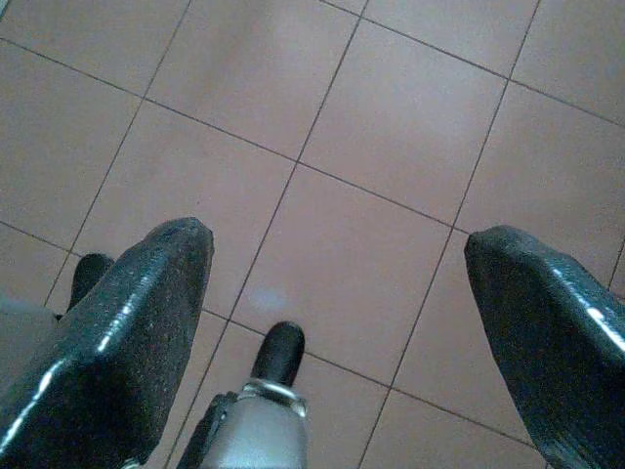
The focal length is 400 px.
I'd like to know which is nearer the camera: the spot at (40, 236) or the spot at (568, 405).
[A] the spot at (568, 405)
[B] the spot at (40, 236)

A

Which one is more distant from the lens: the spot at (227, 228) or the spot at (104, 384)?
[A] the spot at (227, 228)
[B] the spot at (104, 384)

A

Quick check: how far is the spot at (40, 236) from the spot at (421, 386)?
[A] 0.435 m
[B] 0.695 m
[C] 0.273 m
[D] 1.110 m

B

Could you estimate how far the spot at (421, 386) is from the camera?
[A] 2.854 m
[B] 0.666 m
[C] 0.322 m
[D] 1.378 m

B

depth of the spot at (311, 279)
[A] 0.160 m
[B] 0.683 m
[C] 0.330 m
[D] 1.413 m

B

How far away from the viewer does the spot at (229, 267) sit?
[A] 0.681 m
[B] 0.424 m

A

